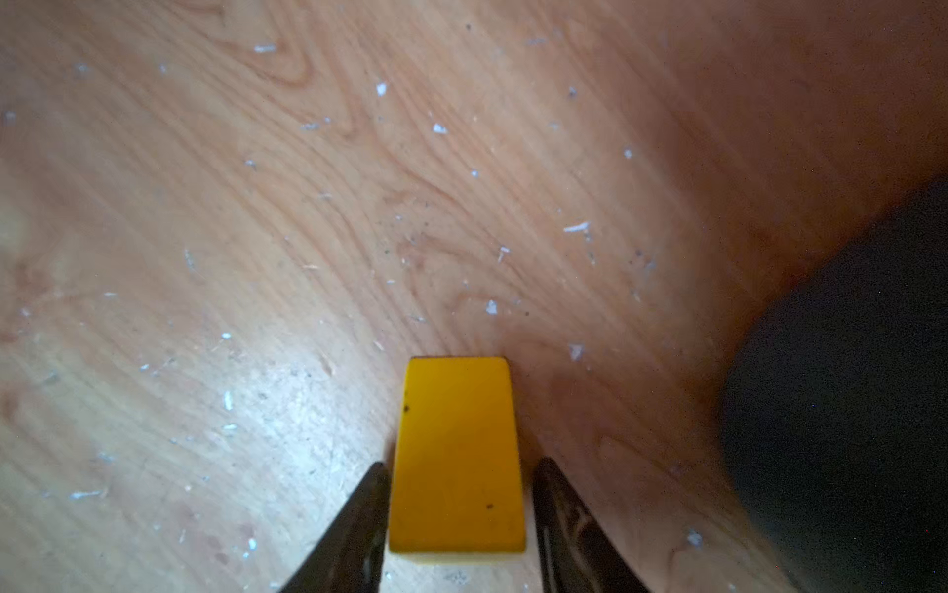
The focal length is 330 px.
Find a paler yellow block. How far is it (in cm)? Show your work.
Position in the image: (455, 515)
Opposite edges: (395, 460), (519, 458)
Apparent size = √((519 − 395)² + (460 − 458)²) = 124 px
Physical size ≈ 2.9 cm
Distance = focal length × physical size ÷ apparent size = 330 × 2.9 ÷ 124 = 7.7 cm
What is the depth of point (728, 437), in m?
0.095
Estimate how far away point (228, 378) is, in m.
0.100
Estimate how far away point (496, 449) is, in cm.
7.8
